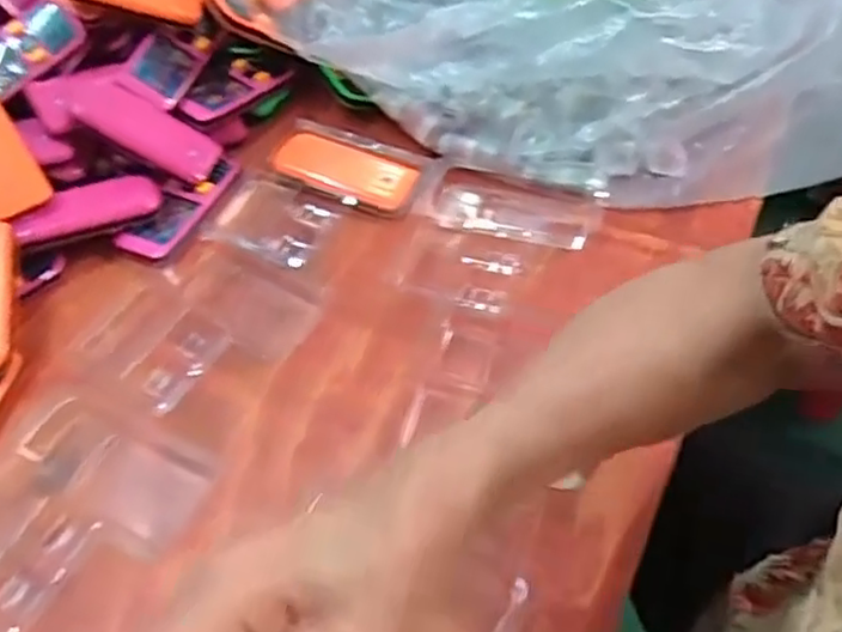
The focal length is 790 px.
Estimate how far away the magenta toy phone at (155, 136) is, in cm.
57.9
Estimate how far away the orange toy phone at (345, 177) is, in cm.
58.7
